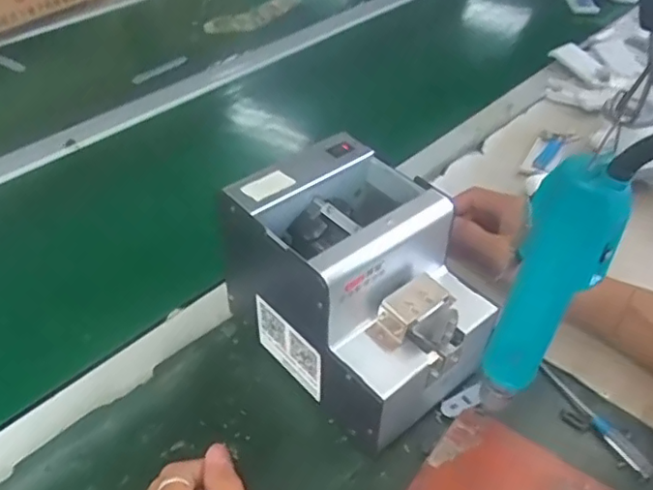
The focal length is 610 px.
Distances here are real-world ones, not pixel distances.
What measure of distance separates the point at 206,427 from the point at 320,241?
0.553ft

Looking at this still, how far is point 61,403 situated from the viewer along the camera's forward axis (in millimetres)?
500

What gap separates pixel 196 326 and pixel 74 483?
6.44 inches

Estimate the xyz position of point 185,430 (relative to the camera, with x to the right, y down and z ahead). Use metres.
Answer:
(-0.107, 0.140, 0.465)

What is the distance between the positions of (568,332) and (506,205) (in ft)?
0.409

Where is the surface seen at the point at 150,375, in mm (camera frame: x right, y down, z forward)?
(-140, 104, 490)

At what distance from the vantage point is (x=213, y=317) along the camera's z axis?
555mm

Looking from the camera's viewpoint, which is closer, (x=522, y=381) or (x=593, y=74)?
(x=522, y=381)

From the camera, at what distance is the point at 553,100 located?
2.700 ft

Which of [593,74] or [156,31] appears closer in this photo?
[593,74]

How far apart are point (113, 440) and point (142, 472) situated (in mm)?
34

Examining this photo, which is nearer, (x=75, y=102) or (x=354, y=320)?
(x=354, y=320)

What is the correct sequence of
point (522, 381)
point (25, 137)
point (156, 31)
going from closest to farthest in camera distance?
point (522, 381) → point (25, 137) → point (156, 31)

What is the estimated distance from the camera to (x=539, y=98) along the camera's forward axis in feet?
2.701

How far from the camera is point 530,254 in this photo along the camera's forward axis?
1.132 ft

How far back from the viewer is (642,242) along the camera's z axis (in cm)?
63.0

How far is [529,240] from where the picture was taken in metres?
0.342

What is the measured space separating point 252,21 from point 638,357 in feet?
2.617

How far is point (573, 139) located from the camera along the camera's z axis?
73.6cm

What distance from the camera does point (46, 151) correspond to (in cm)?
76.2

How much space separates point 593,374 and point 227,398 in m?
0.302

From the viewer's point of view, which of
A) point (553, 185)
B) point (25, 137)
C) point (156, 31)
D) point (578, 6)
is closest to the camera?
point (553, 185)

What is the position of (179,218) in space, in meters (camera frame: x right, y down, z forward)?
(-0.230, -0.041, 0.961)
